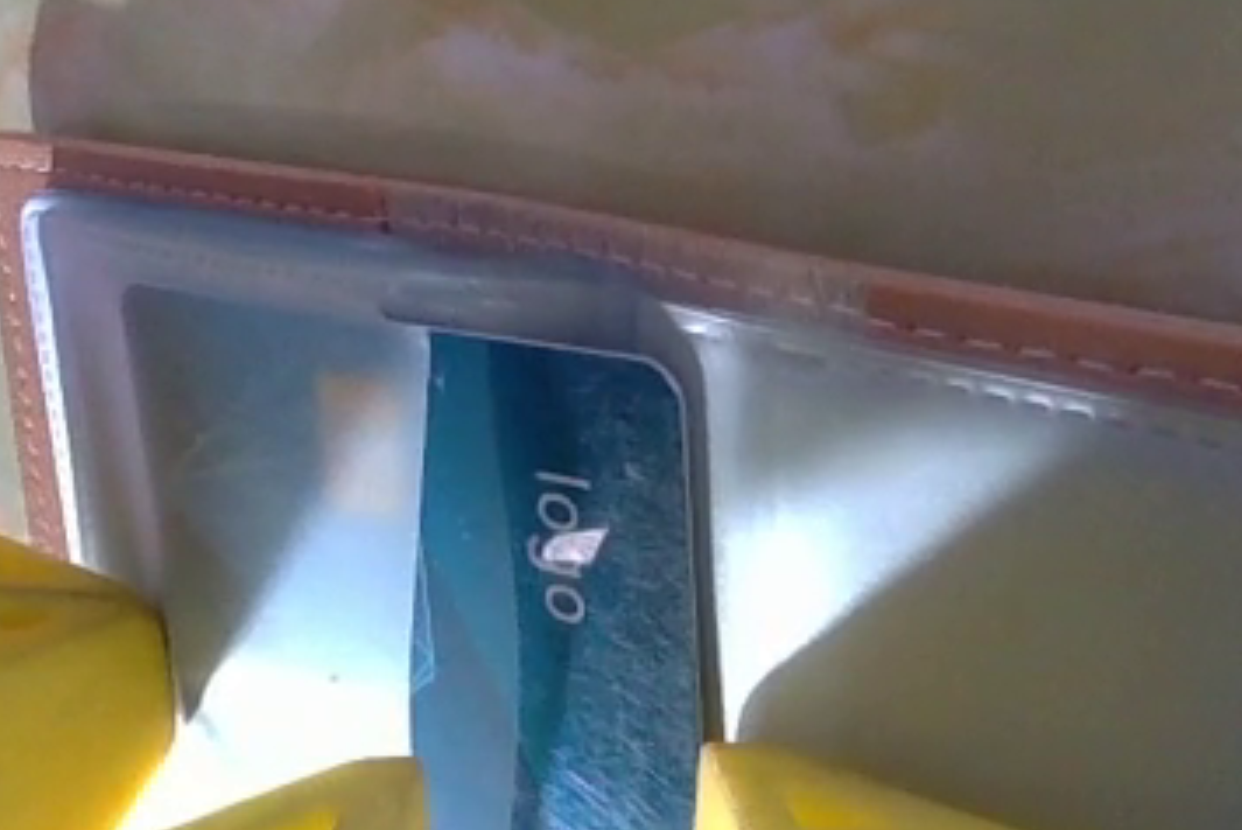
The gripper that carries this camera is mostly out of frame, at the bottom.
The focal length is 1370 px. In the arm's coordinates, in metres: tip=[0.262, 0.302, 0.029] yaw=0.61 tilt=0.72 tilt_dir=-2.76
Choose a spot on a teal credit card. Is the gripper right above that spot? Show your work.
Teal credit card: pixel (537, 562)
Spot straight below the gripper: (675, 728)
Gap right in the image ≈ -0.013 m
Gap up in the image ≈ 0.010 m
Image right, in the arm's axes = (cos(yaw), sin(yaw)) = (cos(0.61), sin(0.61)) = (0.820, 0.573)
Image up, in the arm's axes = (-sin(yaw), cos(yaw)) = (-0.573, 0.820)
Move = gap right · image right + gap up · image up = -0.013 · (0.820, 0.573) + 0.010 · (-0.573, 0.820) = (-0.016, 0.001) m
Target = tip + move = (0.262, 0.302) + (-0.016, 0.001) = (0.246, 0.303) m
Length of the move = √((-0.016)² + 0.001²) = 0.016 m
Lined up (within 0.02 m)? 0.016 < 0.02, so yes
